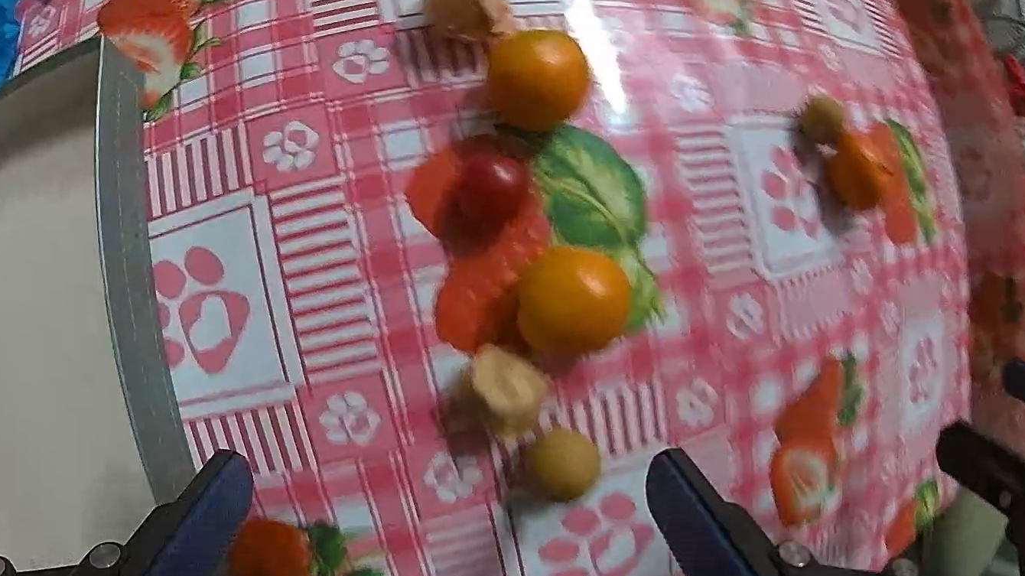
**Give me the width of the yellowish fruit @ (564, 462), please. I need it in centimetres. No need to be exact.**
The yellowish fruit @ (564, 462) has a width of 2 centimetres.

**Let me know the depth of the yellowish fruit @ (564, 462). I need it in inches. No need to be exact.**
The camera is separated from the yellowish fruit @ (564, 462) by 6 inches.

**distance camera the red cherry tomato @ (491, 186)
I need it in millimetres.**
The red cherry tomato @ (491, 186) is at a depth of 135 millimetres.

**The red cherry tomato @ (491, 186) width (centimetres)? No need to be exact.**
Edge to edge, the red cherry tomato @ (491, 186) spans 2 centimetres.

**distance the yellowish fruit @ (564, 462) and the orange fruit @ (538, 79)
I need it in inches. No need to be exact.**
The yellowish fruit @ (564, 462) and the orange fruit @ (538, 79) sit about 5 inches from each other.

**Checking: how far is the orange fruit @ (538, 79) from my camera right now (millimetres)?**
The range from the camera to the orange fruit @ (538, 79) is 124 millimetres.

